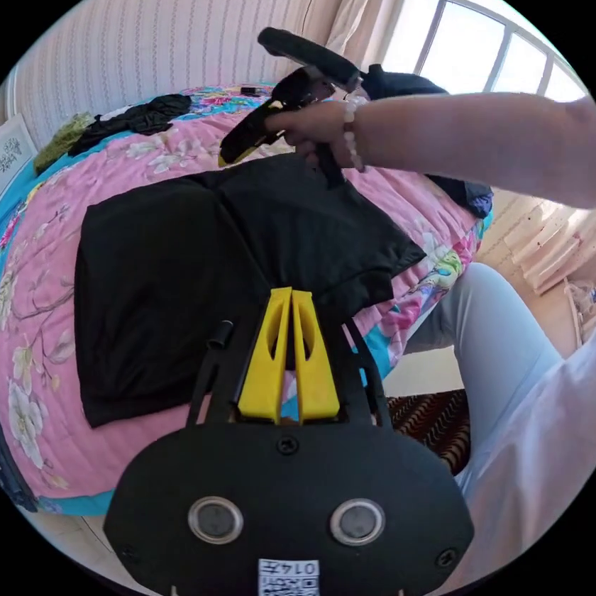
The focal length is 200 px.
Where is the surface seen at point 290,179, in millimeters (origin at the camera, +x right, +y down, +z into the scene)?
(-12, -203, 308)

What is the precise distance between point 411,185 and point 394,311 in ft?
1.247

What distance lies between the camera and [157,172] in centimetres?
28.4

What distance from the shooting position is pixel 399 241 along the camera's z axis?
28.4 cm

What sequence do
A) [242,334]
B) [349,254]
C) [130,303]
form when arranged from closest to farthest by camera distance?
1. [242,334]
2. [130,303]
3. [349,254]

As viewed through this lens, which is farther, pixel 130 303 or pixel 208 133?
pixel 208 133

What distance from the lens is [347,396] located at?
6.6 cm

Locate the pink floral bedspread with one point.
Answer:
(30, 338)

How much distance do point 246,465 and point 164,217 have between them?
293mm

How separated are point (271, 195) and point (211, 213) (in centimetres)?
9.6

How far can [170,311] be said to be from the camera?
0.177 metres

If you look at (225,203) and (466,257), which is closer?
(225,203)

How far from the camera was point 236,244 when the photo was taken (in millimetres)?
227

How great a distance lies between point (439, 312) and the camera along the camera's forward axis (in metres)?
0.400

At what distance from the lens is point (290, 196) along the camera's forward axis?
0.942 feet

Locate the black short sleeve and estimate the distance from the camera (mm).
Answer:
[186, 260], 204 mm

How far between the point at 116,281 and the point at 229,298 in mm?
139

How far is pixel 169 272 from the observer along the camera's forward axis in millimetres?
194

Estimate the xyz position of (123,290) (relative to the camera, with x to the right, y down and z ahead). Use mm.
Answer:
(-191, -6, 168)
